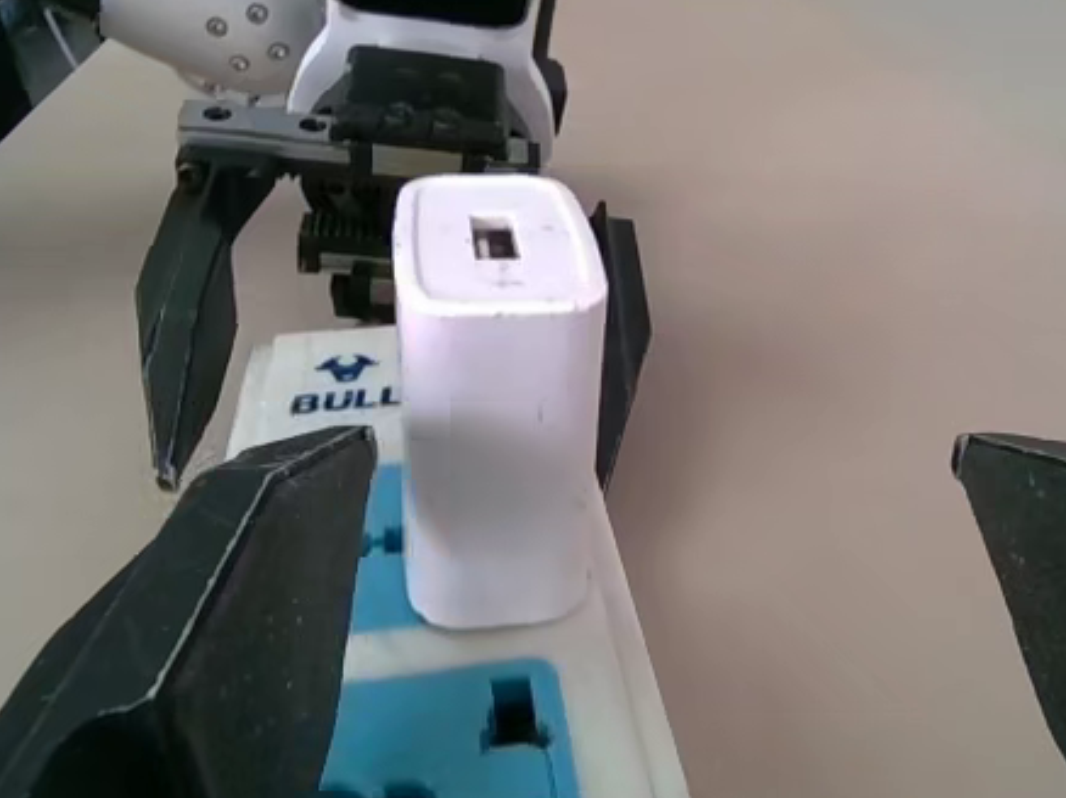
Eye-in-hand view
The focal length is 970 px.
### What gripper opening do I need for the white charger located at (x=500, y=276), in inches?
1.0 in

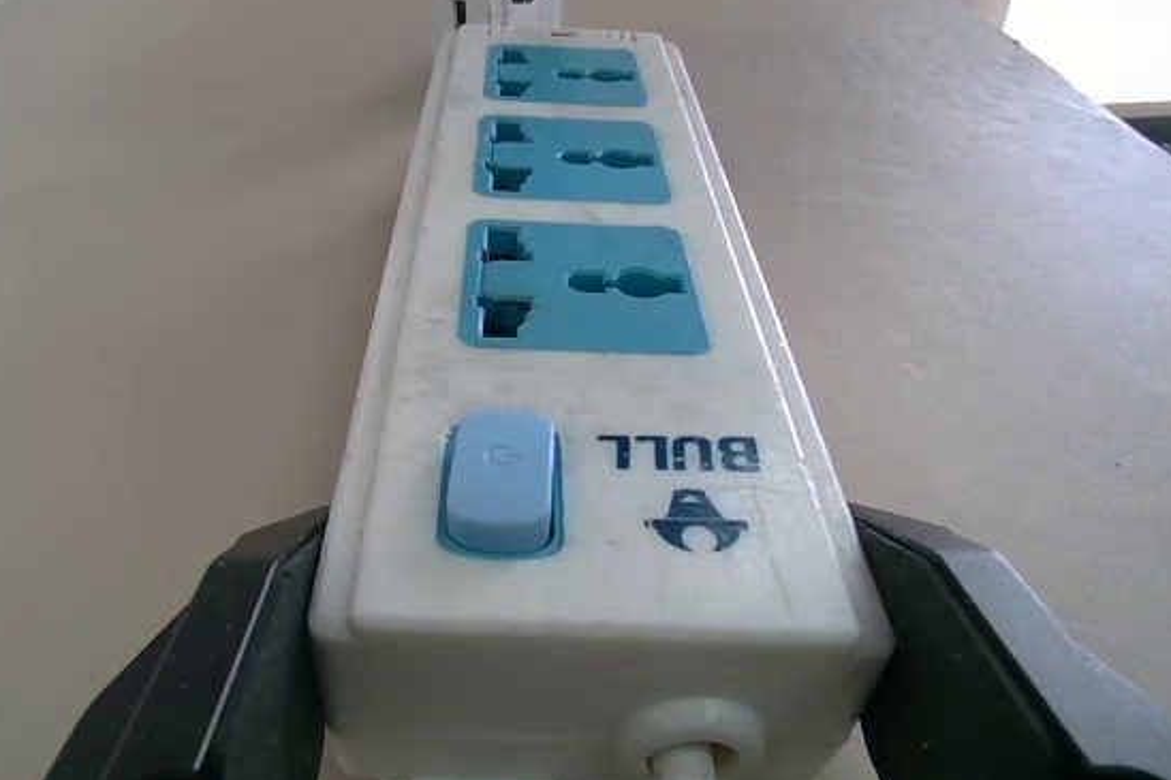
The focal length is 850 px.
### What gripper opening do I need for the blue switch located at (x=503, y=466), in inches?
0.5 in

